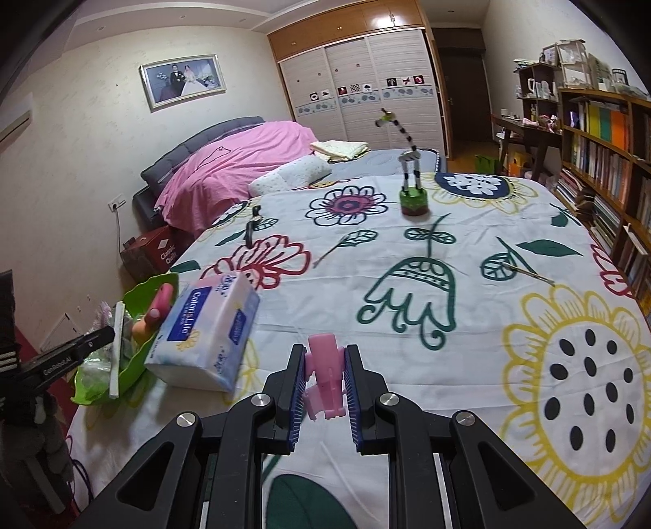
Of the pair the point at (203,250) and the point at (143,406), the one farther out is the point at (203,250).
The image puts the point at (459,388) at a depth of 161 millimeters.
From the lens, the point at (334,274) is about 294 millimeters away.
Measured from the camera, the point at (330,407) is 106 millimeters away.
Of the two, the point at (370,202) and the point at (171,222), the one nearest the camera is the point at (370,202).
